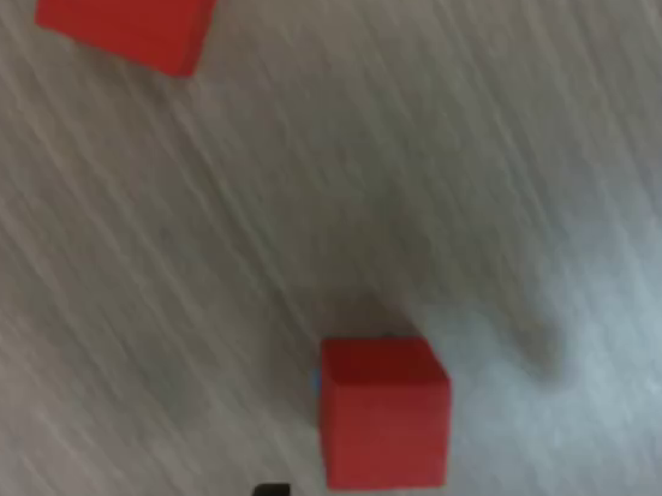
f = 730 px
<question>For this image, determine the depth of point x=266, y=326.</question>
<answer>17.2 cm</answer>
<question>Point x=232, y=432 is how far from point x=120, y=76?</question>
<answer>8.6 cm</answer>
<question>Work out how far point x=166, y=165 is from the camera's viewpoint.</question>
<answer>16.2 cm</answer>
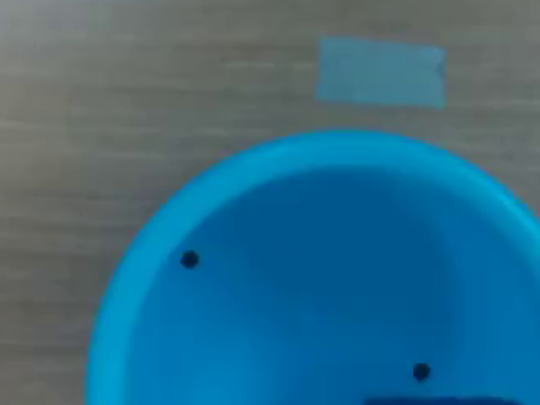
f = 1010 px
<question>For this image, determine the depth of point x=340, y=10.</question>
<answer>26.6 cm</answer>
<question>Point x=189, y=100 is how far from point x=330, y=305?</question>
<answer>6.5 cm</answer>
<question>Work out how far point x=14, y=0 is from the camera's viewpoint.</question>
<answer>26.0 cm</answer>
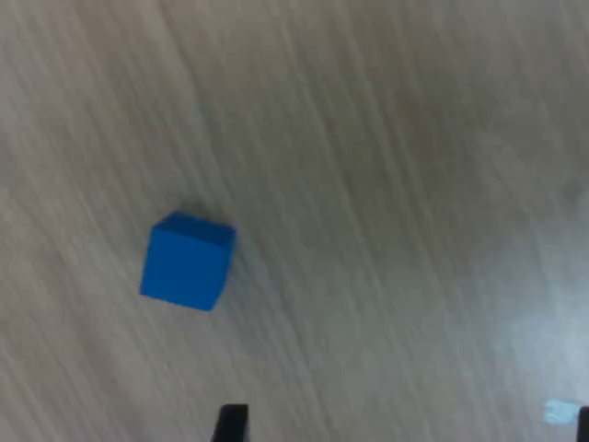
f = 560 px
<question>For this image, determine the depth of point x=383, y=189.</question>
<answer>20.6 cm</answer>
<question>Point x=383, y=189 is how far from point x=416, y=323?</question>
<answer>5.4 cm</answer>
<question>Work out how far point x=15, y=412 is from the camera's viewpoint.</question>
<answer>23.7 cm</answer>
